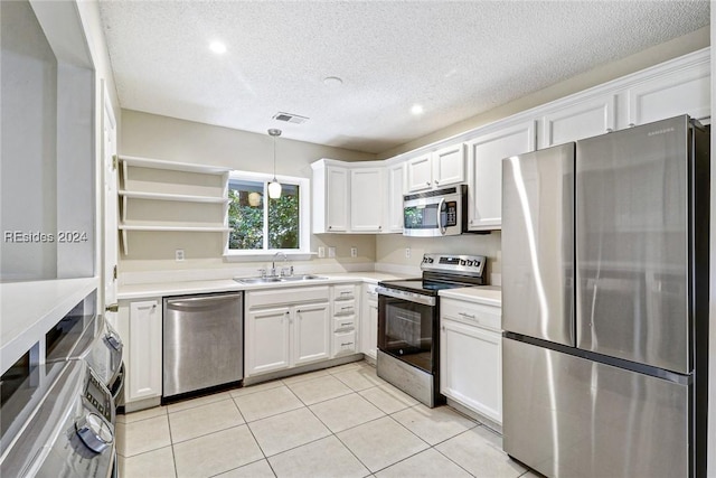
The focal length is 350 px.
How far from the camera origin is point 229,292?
3.00 meters

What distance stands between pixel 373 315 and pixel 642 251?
7.80ft

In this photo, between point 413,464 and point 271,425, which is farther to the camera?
point 271,425

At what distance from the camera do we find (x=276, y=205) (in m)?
4.13

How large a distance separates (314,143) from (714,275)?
3.70 m

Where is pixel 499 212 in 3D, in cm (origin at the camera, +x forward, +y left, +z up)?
(269, -108, 20)

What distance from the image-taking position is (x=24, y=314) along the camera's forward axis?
2.19 feet

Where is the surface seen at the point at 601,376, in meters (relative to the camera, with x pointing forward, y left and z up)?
(1.65, -1.13, -0.64)

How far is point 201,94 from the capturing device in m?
2.84

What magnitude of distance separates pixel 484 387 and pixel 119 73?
10.9ft

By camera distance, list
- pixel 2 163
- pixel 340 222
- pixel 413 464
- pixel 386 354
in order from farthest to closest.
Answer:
pixel 340 222, pixel 386 354, pixel 413 464, pixel 2 163

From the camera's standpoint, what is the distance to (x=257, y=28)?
1.97m

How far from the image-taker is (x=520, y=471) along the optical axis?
199cm

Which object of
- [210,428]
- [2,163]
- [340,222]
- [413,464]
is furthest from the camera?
[340,222]

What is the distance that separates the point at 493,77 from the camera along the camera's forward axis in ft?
8.43

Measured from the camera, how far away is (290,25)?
6.38 ft

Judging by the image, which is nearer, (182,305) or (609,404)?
(609,404)

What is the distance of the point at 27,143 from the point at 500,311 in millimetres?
2487

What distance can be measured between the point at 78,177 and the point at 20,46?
50cm

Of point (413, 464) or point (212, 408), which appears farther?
point (212, 408)

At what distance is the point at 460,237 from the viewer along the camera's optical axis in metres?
3.39

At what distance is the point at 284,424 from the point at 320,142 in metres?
3.02

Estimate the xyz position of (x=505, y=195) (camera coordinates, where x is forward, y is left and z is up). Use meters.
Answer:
(2.12, -0.88, 0.26)
